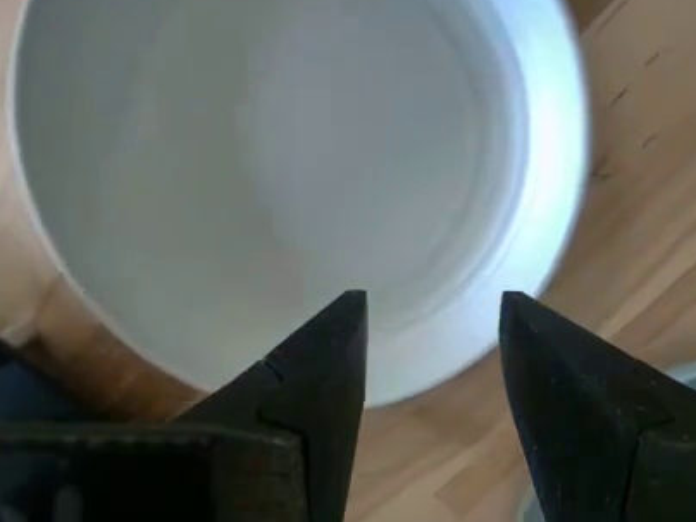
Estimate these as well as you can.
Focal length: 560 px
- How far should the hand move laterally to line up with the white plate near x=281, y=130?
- Left: 51 millimetres.
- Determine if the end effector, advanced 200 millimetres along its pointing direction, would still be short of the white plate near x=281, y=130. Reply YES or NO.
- NO.
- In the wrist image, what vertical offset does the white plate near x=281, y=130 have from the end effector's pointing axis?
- Up: 16 millimetres.
